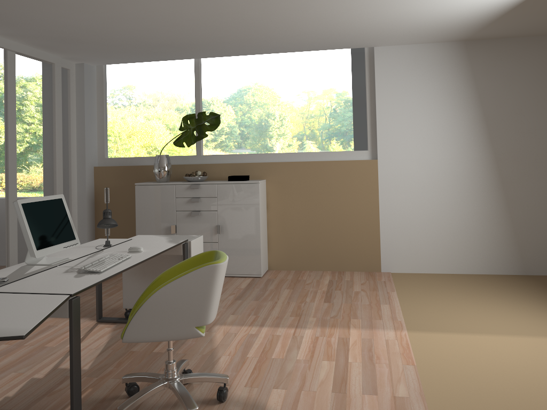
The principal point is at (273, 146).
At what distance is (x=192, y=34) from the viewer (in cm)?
477

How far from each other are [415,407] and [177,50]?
14.1ft

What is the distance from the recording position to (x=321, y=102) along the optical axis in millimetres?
5722

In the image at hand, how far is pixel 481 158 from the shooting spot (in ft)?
17.3

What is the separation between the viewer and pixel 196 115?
5.98 meters

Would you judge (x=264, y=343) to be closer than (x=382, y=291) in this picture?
Yes

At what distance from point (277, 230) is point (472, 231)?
2.22m

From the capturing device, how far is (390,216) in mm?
5441

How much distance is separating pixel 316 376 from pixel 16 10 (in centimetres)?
363

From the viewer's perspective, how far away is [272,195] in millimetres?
5697

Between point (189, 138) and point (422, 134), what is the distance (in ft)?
8.95

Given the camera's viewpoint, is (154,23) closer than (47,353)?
No

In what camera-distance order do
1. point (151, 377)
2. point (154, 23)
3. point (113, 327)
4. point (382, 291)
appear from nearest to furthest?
point (151, 377) < point (113, 327) < point (154, 23) < point (382, 291)

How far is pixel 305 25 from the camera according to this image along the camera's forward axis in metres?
4.57

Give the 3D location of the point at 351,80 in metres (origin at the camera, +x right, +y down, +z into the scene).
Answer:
(0.94, -0.80, 5.66)

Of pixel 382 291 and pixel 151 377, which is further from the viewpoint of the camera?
pixel 382 291

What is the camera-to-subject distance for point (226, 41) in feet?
16.7

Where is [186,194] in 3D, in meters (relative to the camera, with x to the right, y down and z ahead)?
(-1.01, 0.56, 5.50)

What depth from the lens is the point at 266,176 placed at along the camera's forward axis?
5711 millimetres

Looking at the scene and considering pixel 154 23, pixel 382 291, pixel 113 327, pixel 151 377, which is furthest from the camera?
pixel 382 291

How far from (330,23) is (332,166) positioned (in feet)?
5.84

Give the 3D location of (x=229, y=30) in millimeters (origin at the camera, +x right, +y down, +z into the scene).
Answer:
(-438, -1154, 4668)

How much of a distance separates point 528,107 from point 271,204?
3.10 metres
